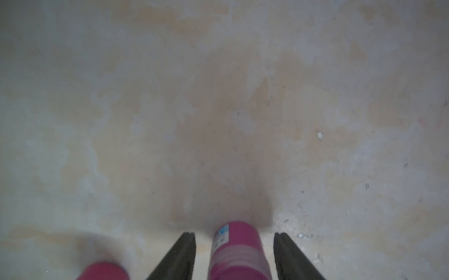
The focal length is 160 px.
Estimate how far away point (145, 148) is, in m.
0.093
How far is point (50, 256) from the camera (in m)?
0.105
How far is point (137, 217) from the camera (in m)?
0.101
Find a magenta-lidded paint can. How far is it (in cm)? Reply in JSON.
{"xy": [239, 261], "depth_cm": 7.9}
